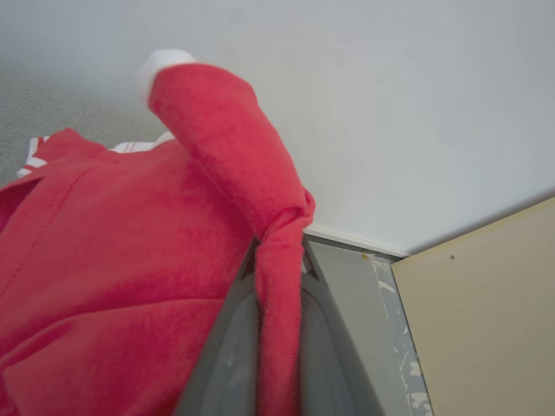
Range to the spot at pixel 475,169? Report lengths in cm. Measured from the camera, the spot at pixel 475,169 is 53.5 cm away.
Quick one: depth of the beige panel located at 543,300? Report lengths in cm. The beige panel located at 543,300 sits 48.6 cm from the camera.
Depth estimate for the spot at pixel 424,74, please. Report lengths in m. Relative to the camera, the spot at pixel 424,74 sits at a depth of 0.385 m.
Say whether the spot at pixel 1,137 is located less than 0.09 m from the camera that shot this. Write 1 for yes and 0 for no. 0
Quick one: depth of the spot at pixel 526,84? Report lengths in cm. The spot at pixel 526,84 has a depth from the camera of 40.1 cm.
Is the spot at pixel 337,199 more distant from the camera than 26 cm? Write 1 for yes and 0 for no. 1
